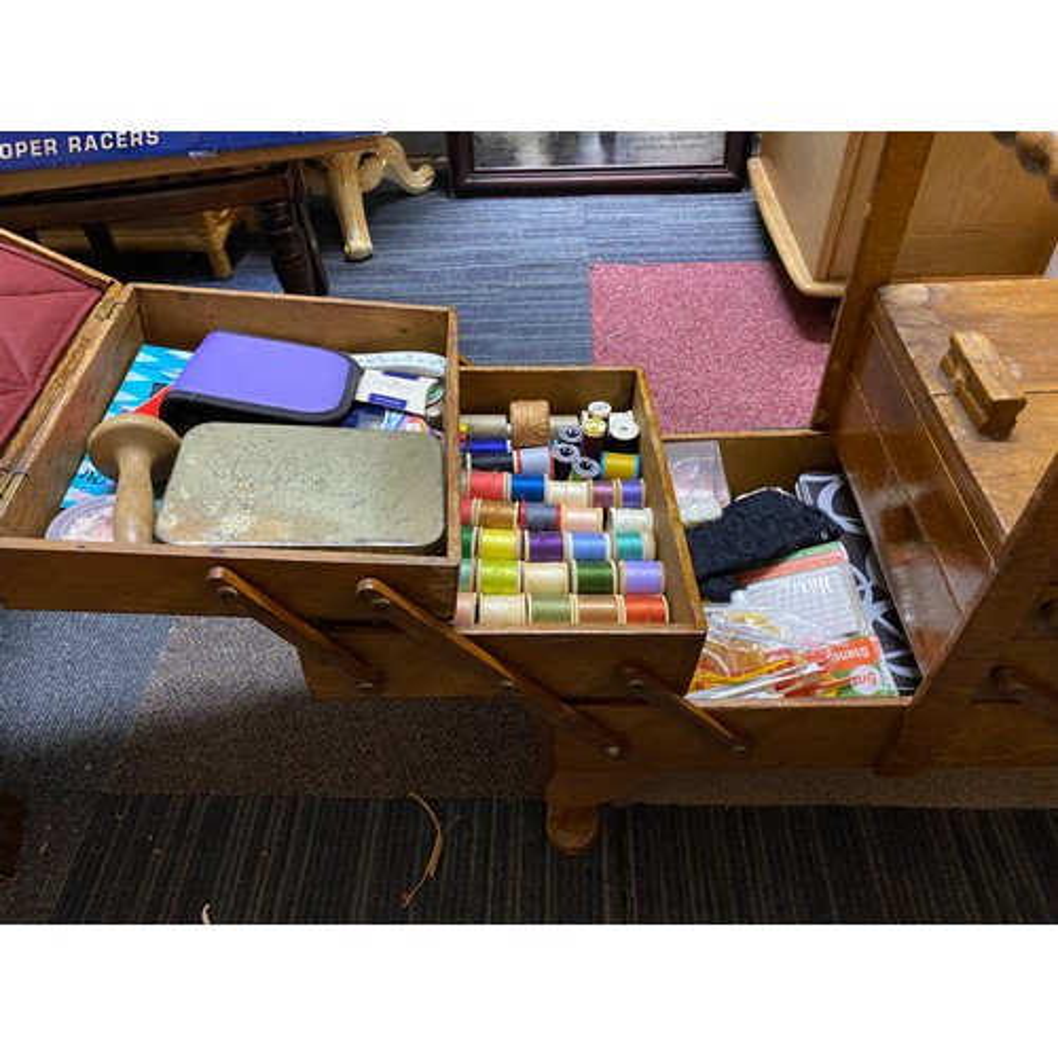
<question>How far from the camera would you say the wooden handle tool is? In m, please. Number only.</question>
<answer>0.908</answer>
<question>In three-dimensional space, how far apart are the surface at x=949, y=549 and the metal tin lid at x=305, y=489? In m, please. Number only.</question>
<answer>0.422</answer>
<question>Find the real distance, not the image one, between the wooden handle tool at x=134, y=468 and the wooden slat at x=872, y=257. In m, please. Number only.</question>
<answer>0.543</answer>
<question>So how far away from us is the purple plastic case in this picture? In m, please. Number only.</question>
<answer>0.982</answer>
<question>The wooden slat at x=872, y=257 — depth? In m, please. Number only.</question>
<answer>1.025</answer>
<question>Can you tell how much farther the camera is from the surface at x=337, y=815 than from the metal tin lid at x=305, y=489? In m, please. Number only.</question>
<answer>0.183</answer>
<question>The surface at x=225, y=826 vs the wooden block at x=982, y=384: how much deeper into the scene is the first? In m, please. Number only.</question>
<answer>0.183</answer>
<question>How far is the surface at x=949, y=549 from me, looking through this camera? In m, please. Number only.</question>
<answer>0.922</answer>
